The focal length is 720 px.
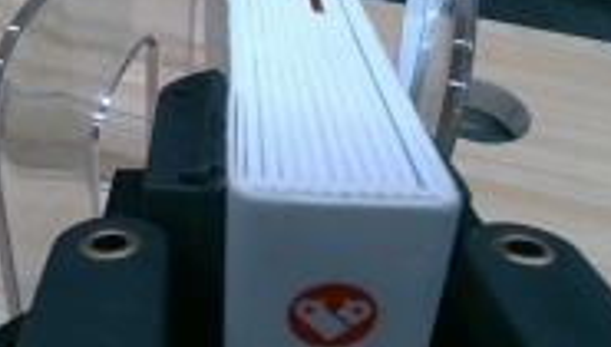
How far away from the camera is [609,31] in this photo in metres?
1.72

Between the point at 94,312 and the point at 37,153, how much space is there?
93 mm

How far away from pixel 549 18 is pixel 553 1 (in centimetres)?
8.9

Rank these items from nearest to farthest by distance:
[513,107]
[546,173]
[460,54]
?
[460,54], [546,173], [513,107]

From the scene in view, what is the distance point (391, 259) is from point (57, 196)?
4.51 inches

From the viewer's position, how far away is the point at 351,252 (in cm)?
6.6

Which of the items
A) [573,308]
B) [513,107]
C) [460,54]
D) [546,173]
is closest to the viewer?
[573,308]

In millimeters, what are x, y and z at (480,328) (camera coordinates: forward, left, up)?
(71, -16, -14)

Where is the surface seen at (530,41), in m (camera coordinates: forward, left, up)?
(0.396, -0.118, 0.071)

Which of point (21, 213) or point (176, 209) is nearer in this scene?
point (176, 209)

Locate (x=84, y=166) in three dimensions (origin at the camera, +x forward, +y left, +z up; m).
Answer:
(0.177, 0.056, 0.002)

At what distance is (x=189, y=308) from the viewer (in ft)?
0.27

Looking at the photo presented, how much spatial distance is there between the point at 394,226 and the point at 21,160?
98 mm

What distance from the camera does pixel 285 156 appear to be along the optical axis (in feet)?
0.22

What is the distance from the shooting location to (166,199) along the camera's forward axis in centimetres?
7.7

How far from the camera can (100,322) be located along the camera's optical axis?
6.1 cm

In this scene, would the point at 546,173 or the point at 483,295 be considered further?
the point at 546,173

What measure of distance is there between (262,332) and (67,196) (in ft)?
0.37

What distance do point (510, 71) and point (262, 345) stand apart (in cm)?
32.7

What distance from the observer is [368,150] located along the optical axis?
0.07 metres

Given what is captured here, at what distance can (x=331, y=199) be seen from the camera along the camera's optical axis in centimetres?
6.3

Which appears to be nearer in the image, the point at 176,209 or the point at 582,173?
the point at 176,209

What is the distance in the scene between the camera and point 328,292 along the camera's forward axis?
6.8 centimetres
